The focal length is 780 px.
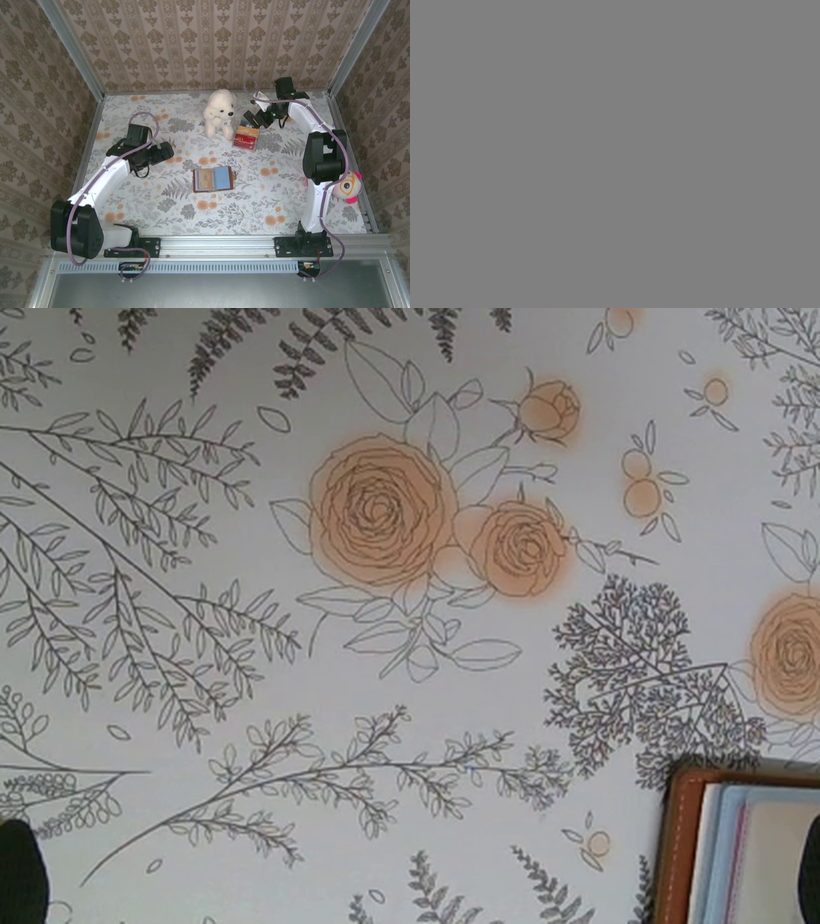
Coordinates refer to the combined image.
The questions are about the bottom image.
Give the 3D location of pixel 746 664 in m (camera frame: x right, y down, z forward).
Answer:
(0.106, 0.015, 0.246)

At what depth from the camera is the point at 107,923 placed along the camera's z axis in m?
0.189

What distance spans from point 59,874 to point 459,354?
0.536 ft

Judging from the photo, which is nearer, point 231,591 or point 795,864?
point 231,591

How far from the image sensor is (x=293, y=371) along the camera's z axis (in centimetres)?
19.3

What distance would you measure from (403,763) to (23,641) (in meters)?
0.099

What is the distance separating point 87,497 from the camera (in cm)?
18.0

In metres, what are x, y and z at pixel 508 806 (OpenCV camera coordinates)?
(0.027, 0.053, 0.222)

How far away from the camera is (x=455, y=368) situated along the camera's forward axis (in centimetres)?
20.7

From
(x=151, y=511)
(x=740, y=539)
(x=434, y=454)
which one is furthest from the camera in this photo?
(x=740, y=539)

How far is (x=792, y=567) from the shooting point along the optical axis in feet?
0.819

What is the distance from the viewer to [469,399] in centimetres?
20.9

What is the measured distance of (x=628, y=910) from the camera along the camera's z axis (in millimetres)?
238

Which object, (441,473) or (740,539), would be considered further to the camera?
(740,539)

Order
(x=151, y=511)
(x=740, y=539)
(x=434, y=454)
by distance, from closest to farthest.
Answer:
1. (x=151, y=511)
2. (x=434, y=454)
3. (x=740, y=539)

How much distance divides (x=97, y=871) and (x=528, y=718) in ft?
0.384

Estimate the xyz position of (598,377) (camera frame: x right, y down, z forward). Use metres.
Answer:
(0.054, -0.069, 0.221)

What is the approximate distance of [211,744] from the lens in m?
0.194

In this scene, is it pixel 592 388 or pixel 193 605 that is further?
pixel 592 388

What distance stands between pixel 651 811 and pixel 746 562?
8.2cm

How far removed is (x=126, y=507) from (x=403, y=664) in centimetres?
8.0

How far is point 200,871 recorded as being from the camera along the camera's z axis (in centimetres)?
19.6
